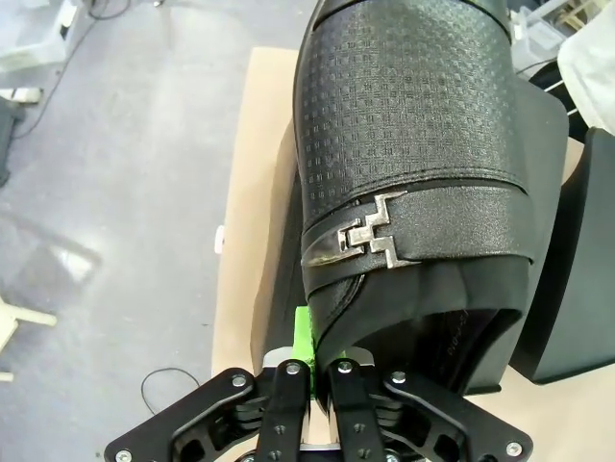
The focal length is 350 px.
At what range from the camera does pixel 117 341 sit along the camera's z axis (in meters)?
1.04

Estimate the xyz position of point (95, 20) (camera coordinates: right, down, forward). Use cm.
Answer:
(-89.0, -89.8, 106.9)

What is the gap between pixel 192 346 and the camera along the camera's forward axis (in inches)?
42.76

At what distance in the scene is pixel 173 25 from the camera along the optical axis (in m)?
1.12

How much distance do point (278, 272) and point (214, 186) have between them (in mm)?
981

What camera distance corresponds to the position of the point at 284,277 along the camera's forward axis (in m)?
0.21

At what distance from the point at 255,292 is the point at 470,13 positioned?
0.24m

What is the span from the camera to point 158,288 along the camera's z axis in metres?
1.08

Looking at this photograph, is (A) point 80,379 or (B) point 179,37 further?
(B) point 179,37

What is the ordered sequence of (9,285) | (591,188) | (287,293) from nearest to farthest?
(287,293)
(591,188)
(9,285)

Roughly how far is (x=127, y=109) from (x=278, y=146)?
107.9 centimetres

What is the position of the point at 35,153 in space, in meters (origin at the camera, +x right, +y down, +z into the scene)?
(-1.034, -0.305, 1.008)

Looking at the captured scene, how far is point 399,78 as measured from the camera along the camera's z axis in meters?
0.10

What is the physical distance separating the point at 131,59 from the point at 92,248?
72.1 centimetres

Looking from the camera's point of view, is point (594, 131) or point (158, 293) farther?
point (158, 293)

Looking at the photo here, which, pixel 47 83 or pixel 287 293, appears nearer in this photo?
pixel 287 293

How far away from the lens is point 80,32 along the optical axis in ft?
3.47

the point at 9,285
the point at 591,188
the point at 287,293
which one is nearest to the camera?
the point at 287,293

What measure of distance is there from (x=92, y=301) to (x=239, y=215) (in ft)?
3.45

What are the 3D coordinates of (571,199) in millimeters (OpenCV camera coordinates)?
(242, -31, 252)

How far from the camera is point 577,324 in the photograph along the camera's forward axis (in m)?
0.27

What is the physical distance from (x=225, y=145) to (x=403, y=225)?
3.691ft

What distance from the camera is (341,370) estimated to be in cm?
10.4
